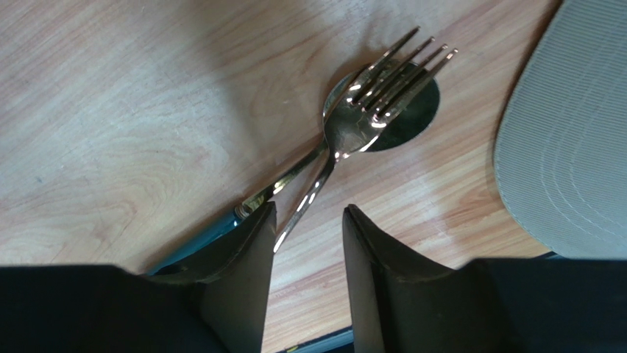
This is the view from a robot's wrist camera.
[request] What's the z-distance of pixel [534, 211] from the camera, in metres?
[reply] Approximately 0.153 metres
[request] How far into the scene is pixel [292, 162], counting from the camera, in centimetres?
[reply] Approximately 14.8 centimetres
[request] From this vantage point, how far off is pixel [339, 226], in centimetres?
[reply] Approximately 17.4 centimetres
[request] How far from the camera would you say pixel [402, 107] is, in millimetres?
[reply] Approximately 127 millimetres
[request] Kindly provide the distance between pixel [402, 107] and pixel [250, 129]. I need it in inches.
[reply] Approximately 2.5 inches
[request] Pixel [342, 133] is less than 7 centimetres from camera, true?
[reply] No
